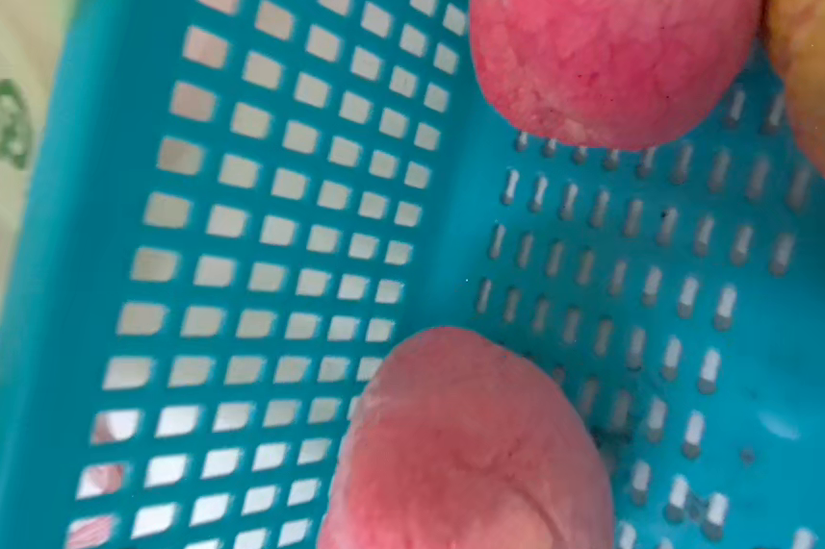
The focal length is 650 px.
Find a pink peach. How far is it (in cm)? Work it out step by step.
Pixel: (465, 498)
Endpoints: (338, 463), (612, 541)
Size in the image = sqrt((612 - 338)^2 + (541 - 463)^2) = 285 px
Real size: about 5.8 cm
Distance from the camera = focal length * real size / size in the image = 650 * 5.8 / 285 = 13.2 cm
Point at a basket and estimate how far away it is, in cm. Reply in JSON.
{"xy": [306, 147], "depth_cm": 15.4}
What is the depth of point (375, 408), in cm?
13.6
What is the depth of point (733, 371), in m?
0.156
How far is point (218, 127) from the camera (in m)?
0.136
